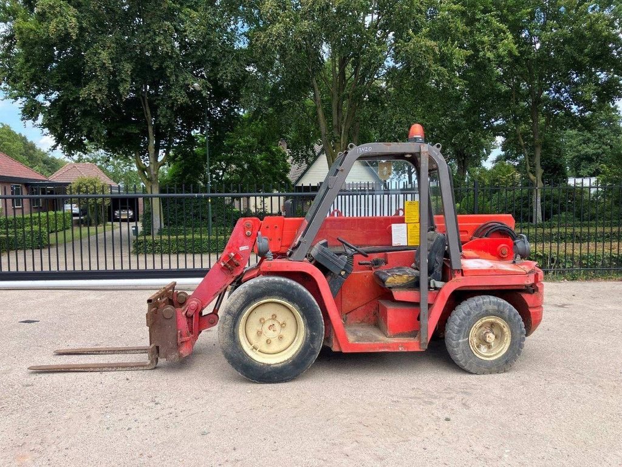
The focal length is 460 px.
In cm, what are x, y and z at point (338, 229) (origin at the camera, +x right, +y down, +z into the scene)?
(31, -4, 520)

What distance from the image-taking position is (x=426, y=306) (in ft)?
14.3

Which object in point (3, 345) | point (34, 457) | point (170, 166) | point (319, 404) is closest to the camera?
point (34, 457)

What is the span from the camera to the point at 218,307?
16.4 feet

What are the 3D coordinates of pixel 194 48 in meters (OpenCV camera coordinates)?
(-4.21, -6.66, 16.53)

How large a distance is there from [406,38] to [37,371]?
508 inches

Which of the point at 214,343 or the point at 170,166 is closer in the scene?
the point at 214,343

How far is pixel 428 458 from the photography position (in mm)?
3105

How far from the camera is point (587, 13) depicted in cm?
1556

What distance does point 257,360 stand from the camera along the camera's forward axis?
4281 millimetres

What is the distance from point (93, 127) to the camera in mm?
16875

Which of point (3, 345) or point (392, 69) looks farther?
point (392, 69)

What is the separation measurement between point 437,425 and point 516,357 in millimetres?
1421

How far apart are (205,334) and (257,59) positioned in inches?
442

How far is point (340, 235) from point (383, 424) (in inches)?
86.8

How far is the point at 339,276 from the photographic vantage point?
14.7 ft

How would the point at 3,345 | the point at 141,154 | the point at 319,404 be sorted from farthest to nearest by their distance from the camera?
1. the point at 141,154
2. the point at 3,345
3. the point at 319,404

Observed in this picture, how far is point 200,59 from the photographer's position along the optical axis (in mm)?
16750

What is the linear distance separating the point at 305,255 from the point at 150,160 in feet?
54.4

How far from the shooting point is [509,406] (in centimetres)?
384

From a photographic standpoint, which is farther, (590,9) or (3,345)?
(590,9)

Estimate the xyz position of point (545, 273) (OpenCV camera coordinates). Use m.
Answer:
(4.94, 0.85, 9.67)

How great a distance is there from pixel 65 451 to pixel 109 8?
16.1 m
